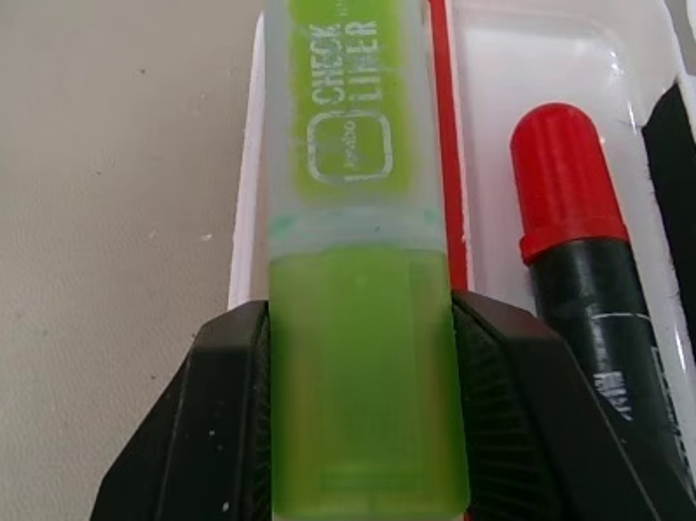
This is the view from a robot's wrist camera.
**Who is nearer to the camera, the lime-green highlighter seen at (x=356, y=194) or the red marker seen at (x=574, y=208)?**
lime-green highlighter

**I'd like to know the distance between the lime-green highlighter seen at (x=356, y=194) and the point at (x=382, y=406). Answer in meters. Digits only.**
0.029

**Which lies at a shorter distance from the camera: the point at (x=379, y=91) or the point at (x=170, y=84)?**
point at (x=379, y=91)

